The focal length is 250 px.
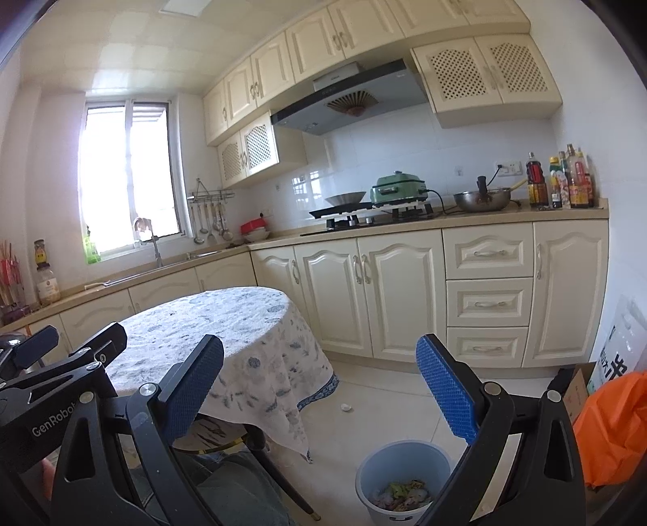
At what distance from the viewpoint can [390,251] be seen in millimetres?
1048

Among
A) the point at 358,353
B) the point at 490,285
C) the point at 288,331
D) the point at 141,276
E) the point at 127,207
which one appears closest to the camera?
the point at 288,331

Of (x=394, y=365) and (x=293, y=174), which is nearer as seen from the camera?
(x=394, y=365)

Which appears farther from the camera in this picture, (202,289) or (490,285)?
(202,289)

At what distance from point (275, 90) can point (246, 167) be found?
2.190 ft

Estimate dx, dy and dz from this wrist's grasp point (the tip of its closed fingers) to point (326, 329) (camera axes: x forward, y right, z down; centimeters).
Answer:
(126.3, 4.7, 32.9)

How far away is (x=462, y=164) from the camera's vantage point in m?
1.16

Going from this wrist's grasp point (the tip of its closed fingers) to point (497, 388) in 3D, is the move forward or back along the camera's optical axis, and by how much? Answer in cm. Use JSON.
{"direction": "back", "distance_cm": 6.6}

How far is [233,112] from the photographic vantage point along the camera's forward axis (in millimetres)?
1610

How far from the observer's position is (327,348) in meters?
1.43

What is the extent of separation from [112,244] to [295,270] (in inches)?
54.84

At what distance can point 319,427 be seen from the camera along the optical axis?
90.5cm

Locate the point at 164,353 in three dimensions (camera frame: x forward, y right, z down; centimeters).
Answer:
(34.0, -25.5, 14.6)

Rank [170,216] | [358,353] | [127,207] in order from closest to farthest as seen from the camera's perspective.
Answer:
[358,353] → [127,207] → [170,216]

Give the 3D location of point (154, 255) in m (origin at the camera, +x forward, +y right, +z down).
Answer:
(1.532, -1.185, -0.074)

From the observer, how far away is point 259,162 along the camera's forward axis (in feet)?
5.63

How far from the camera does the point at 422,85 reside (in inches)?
40.03

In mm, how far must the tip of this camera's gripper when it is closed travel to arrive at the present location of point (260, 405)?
276

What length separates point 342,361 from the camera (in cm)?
139.7

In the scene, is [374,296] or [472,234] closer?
[472,234]

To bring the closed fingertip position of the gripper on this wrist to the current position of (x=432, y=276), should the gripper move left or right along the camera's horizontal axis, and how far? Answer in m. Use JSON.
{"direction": "right", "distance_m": 0.475}

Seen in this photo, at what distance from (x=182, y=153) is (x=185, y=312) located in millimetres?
1745

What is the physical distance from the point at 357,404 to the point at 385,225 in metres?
0.82

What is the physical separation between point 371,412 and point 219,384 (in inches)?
34.79

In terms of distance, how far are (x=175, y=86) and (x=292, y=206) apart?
158.0 cm

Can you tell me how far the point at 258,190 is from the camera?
2.19 meters

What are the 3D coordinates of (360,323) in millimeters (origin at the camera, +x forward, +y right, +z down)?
(1243, 221, 300)
